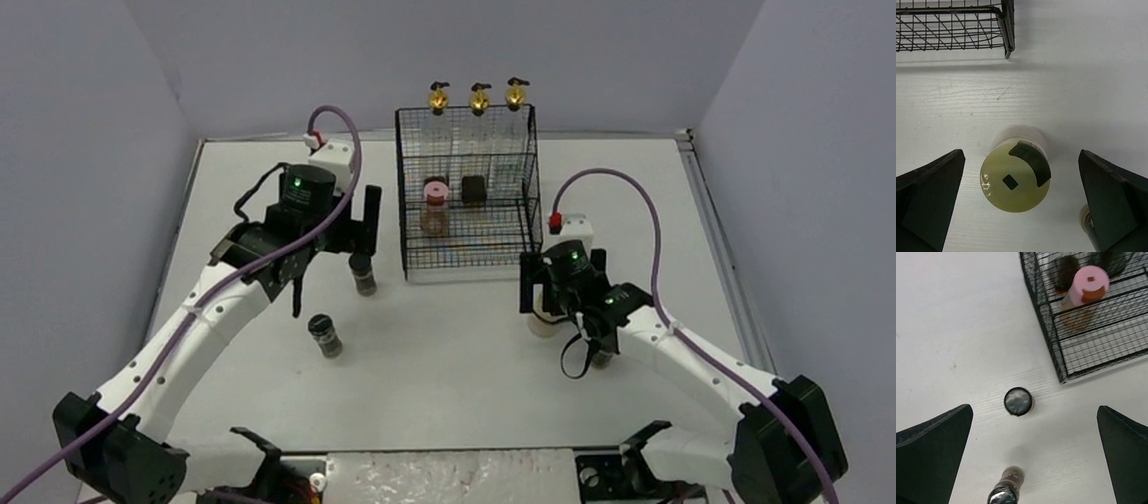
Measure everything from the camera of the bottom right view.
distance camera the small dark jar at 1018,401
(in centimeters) approx. 29.7 centimeters
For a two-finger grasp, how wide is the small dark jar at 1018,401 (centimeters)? approx. 4.0 centimeters
